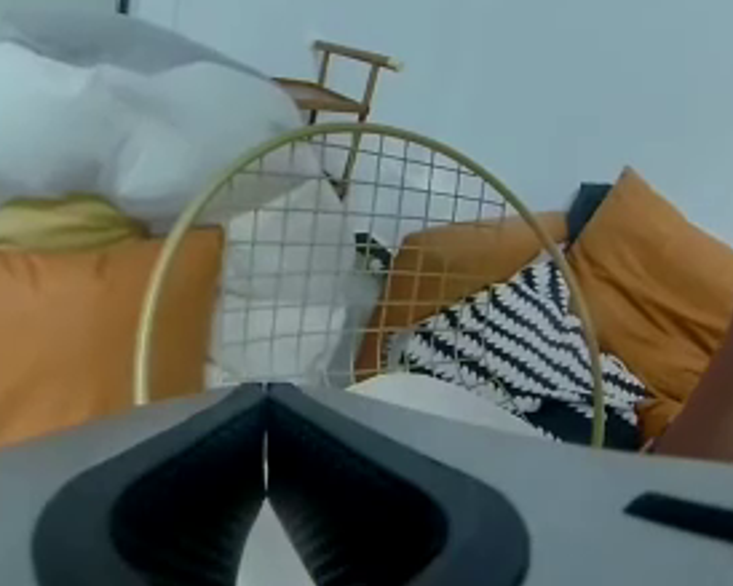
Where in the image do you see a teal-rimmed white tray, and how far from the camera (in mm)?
not in frame

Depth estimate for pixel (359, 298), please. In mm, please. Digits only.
739

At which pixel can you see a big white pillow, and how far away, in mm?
(22, 137), 276 millimeters

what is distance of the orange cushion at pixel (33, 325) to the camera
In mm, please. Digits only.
343

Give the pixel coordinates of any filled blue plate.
no filled blue plate visible

